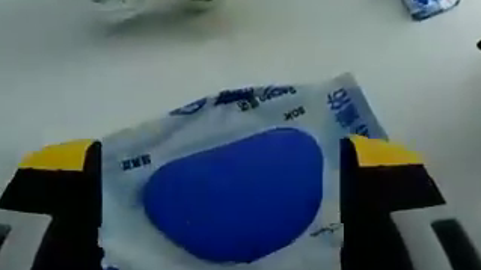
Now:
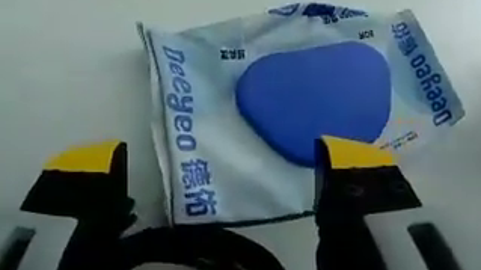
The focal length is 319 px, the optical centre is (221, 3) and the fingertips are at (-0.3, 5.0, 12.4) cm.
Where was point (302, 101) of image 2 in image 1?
[213, 205]
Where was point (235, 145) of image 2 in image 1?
[146, 250]
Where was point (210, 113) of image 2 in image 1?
[116, 224]
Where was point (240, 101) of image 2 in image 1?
[148, 208]
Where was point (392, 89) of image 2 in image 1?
[325, 173]
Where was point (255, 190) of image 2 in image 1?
out of view
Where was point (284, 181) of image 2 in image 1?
out of view
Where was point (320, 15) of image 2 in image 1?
[237, 101]
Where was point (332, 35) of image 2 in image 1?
[251, 123]
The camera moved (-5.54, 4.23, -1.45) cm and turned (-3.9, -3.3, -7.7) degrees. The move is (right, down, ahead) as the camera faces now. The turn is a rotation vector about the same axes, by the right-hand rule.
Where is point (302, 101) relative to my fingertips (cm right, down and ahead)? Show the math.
Match in image 1: (213, 205)
Lens distortion: too large to triangulate
Estimated depth ≈ 16.9 cm
Right of the camera ≈ 4.5 cm
Down from the camera ≈ 5.5 cm
From the fingertips = (right, down, depth) − fingertips = (4.5, 5.5, 16.9) − (-0.3, 5.0, 12.4) = (4.8, 0.5, 4.5) cm
Between the fingers? no
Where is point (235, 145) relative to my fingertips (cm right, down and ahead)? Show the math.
Match in image 1: (146, 250)
Lens distortion: too large to triangulate
Estimated depth ≈ 14.9 cm
Right of the camera ≈ 0.7 cm
Down from the camera ≈ 7.2 cm
From the fingertips = (right, down, depth) − fingertips = (0.7, 7.2, 14.9) − (-0.3, 5.0, 12.4) = (1.0, 2.2, 2.5) cm
Between the fingers? no
